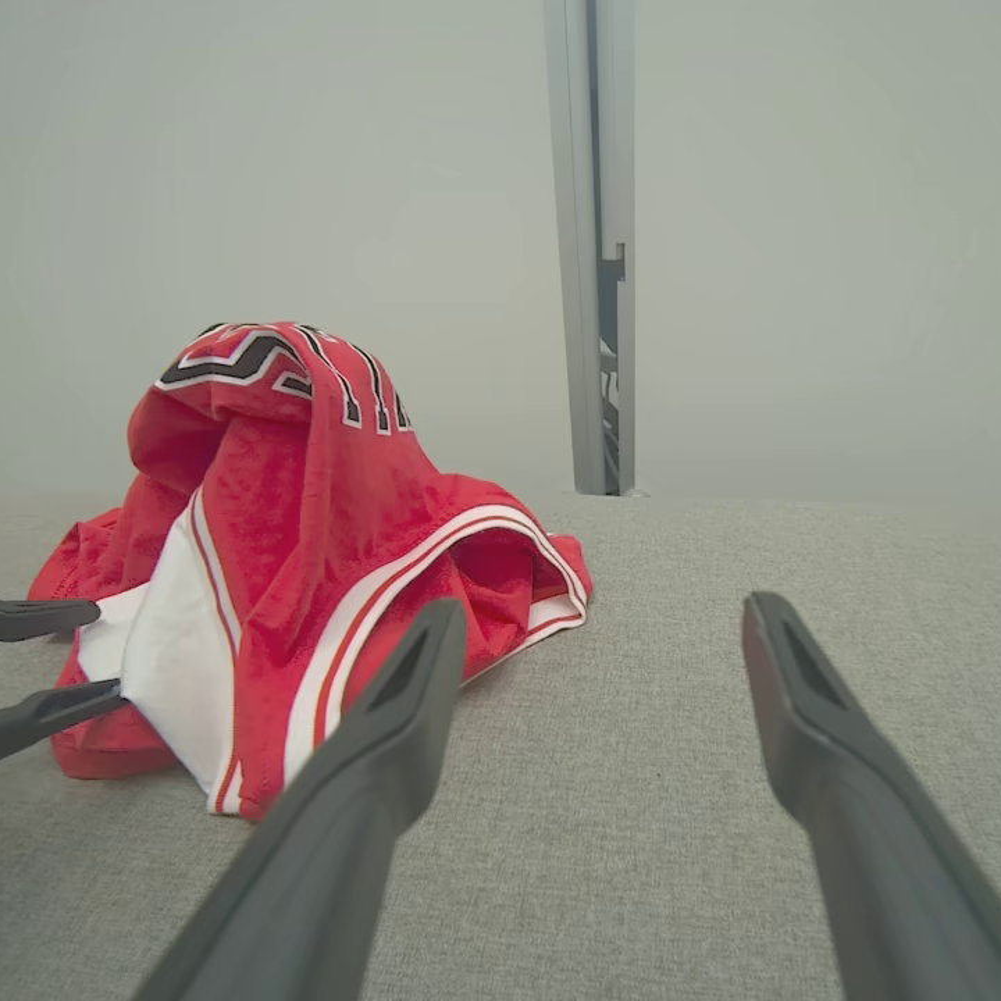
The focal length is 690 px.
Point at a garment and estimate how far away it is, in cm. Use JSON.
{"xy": [289, 533], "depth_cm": 24.3}
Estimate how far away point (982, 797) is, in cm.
22.6
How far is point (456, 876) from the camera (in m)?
0.20
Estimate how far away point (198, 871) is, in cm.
20.9
